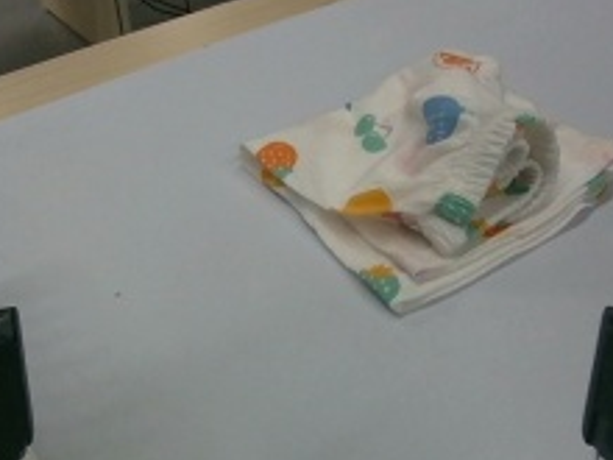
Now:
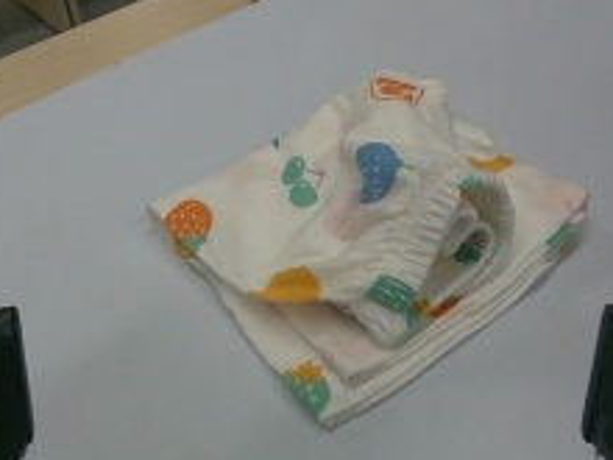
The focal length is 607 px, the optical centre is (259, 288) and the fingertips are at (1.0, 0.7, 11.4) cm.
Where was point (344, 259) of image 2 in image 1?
[413, 181]
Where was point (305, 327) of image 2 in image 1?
[376, 240]
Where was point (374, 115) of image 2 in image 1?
[438, 79]
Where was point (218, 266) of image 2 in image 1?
[303, 190]
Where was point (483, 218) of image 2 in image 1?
[532, 157]
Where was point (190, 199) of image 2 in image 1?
[277, 141]
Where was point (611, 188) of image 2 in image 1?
out of view
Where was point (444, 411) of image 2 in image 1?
[498, 308]
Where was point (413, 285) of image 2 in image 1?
[473, 202]
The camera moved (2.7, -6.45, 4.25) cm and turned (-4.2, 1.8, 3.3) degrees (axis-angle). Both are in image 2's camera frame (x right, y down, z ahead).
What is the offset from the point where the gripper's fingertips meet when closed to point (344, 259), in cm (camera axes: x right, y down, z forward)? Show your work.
Same point in image 1: (413, 181)
Lens distortion: small
Corrected for the turn = (413, 181) rotated by (4.2, -1.8, -3.3) degrees = (387, 127)
Shift in y = 127 - 259 = -132 px
Pixels from centre = 127 - 288 = -161 px
Depth = (focal length × move down - pixels from centre × move ahead) / shift = (607 × (-6.45) - (-161) × 4.25) / (-132) = (-3915.15 - (-684.25)) / (-132) = -3230.9 / (-132) = 24.5 cm
Right of the camera = (x - centre x) × depth / focal length = (344 - 259) × 24.5 / 607 = 3.4 cm
Down from the camera = (y - centre y) × depth / focal length = (259 - 288) × 24.5 / 607 = -1.2 cm
Offset = (right, down, depth) - fingertips = (3.4, -1.2, 24.5) - (1.0, 0.7, 11.4) = (2.4, -1.9, 13.1) cm
Would closing now pinch that exact spot? no
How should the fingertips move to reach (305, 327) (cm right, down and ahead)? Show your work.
Same point in image 1: (376, 240)
Lens distortion: small
Corrected for the turn = (376, 240) rotated by (4.2, -1.8, -3.3) degrees = (353, 189)
Shift in y = 189 - 327 = -138 px
Pixels from centre = 189 - 288 = -99 px
Depth = (focal length × move down - pixels from centre × move ahead) / shift = (607 × (-6.45) - (-99) × 4.25) / (-138) = (-3915.15 - (-420.75)) / (-138) = -3494.4 / (-138) = 25.3 cm
Right of the camera = (x - centre x) × depth / focal length = (305 - 259) × 25.3 / 607 = 1.9 cm
Down from the camera = (y - centre y) × depth / focal length = (327 - 288) × 25.3 / 607 = 1.6 cm
Offset = (right, down, depth) - fingertips = (1.9, 1.6, 25.3) - (1.0, 0.7, 11.4) = (0.9, 0.9, 13.9) cm
Would closing now pinch that exact spot? no
